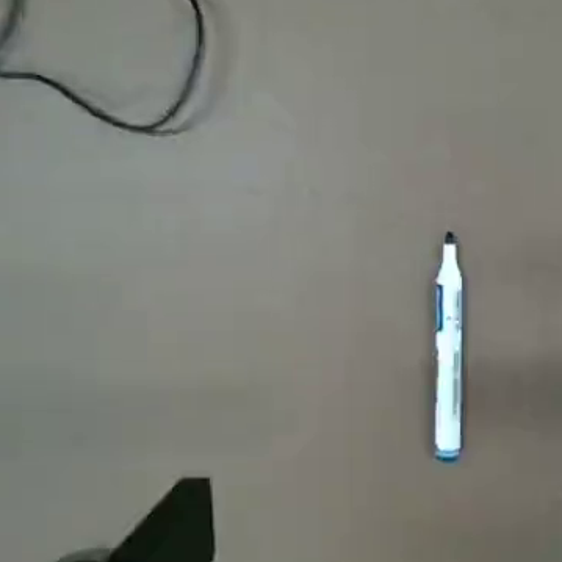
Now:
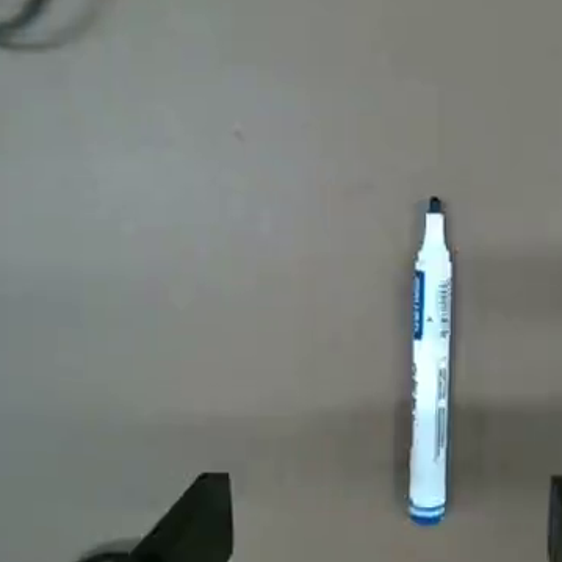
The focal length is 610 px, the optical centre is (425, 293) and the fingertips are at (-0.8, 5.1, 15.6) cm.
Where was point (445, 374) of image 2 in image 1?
[459, 355]
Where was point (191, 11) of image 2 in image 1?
[278, 106]
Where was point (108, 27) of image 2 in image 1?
[220, 118]
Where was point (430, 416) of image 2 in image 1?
[449, 386]
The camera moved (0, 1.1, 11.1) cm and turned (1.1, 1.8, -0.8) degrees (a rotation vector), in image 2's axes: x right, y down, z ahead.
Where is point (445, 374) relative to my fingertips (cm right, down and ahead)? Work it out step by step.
In image 1: (459, 355)
Lens distortion: small
With the camera's turn undone = (459, 355) rotated by (-1.1, -1.8, 0.8) degrees = (439, 367)
Parallax in y = 367 - 374 = -7 px, too small to triangulate
Depth by eye ~ 25.8 cm
Right of the camera = (x - centre x) * depth / focal length = (445 - 425) * 25.8 / 610 = 0.8 cm
Down from the camera = (y - centre y) * depth / focal length = (374 - 293) * 25.8 / 610 = 3.4 cm
From the fingertips = (right, down, depth) - fingertips = (0.8, 3.4, 25.8) - (-0.8, 5.1, 15.6) = (1.6, -1.7, 10.2) cm
If I closed now, would that point be between the fingertips? no
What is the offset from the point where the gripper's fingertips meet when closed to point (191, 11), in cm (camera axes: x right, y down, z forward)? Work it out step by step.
In image 1: (278, 106)
Lens distortion: small
With the camera's turn undone = (278, 106) rotated by (-1.1, -1.8, 0.8) degrees = (261, 115)
Parallax in y = 115 - 11 = 104 px
Pixels from centre = 115 - 293 = -178 px
Depth = (focal length * move down - pixels from centre * move ahead) / parallax = (610 * 1.1 - (-178) * 11.1) / 104 = (671 - (-1975.8)) / 104 = 2646.8 / 104 = 25.5 cm
Right of the camera ~ -9.9 cm
Down from the camera ~ -11.9 cm
From the fingertips = (right, down, depth) - fingertips = (-9.9, -11.9, 25.5) - (-0.8, 5.1, 15.6) = (-9.1, -17.0, 9.9) cm
If I closed now, would that point be between the fingertips? no
